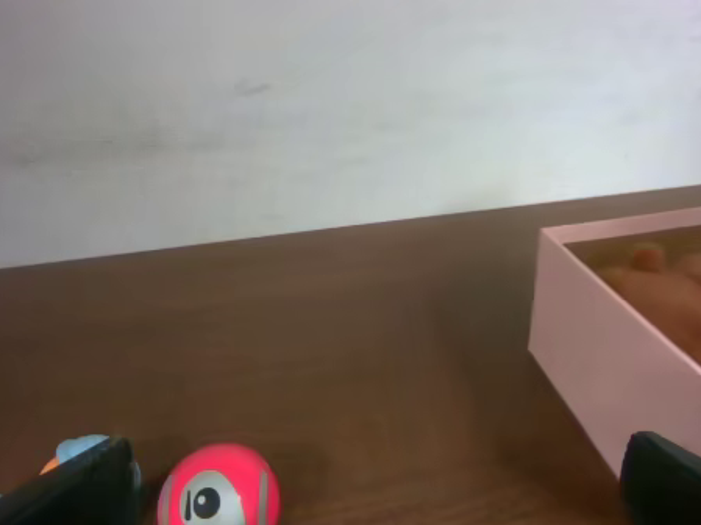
Which sideways error, right or left from the camera's view, does the gripper have when the brown plush toy is the reference? -> left
For someone standing behind the camera and looking the same way, is the brown plush toy to their right or left? -> right
